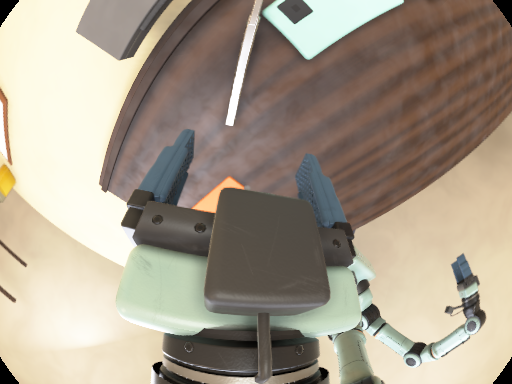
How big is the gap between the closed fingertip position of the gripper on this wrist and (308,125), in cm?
11.8

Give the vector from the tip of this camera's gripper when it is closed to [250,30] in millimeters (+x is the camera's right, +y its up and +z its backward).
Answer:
(1, 128, 22)

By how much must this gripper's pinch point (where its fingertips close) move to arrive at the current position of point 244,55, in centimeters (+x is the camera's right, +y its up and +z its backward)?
(-0.6, 10.9, 0.1)

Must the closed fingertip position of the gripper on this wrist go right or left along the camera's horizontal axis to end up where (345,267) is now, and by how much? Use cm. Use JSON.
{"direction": "right", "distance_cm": 4.6}

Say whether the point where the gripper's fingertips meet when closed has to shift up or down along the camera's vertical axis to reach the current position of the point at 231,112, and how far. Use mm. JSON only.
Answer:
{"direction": "up", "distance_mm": 64}

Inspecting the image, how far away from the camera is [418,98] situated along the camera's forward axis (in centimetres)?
17.3

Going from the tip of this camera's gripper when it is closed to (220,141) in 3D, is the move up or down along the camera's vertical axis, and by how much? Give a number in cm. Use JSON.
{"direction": "up", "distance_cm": 3.7}

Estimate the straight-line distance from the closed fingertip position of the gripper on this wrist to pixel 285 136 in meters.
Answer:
0.10

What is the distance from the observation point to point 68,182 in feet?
1.17

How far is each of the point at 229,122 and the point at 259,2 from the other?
149 mm

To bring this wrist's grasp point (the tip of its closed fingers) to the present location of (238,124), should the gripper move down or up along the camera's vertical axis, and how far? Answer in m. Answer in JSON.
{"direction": "up", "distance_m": 0.055}

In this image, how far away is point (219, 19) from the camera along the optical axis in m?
0.13

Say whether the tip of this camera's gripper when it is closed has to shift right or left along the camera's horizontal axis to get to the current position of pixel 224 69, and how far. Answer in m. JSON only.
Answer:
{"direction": "left", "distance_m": 0.030}

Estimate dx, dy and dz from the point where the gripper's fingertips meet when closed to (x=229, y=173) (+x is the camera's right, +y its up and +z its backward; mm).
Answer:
(-35, -4, -131)

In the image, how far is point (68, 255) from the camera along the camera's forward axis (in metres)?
0.88

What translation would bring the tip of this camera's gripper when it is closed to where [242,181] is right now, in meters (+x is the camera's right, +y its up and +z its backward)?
(-0.016, -0.016, -0.143)

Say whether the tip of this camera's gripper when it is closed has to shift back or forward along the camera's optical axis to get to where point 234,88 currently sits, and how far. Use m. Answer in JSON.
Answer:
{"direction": "forward", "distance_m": 0.029}

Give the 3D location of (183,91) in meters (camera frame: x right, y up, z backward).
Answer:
(-0.089, 0.124, -0.190)
